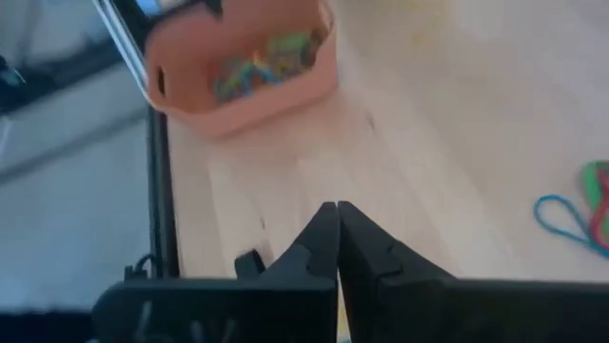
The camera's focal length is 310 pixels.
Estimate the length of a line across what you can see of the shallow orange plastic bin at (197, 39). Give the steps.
Physical size ~ 20.7 cm
Edges: (147, 73), (335, 62)
Size in the image = sqrt((335 - 147)**2 + (73 - 62)**2) = 188 px
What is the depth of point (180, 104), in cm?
37.3
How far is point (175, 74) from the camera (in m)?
0.38
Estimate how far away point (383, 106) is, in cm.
32.9
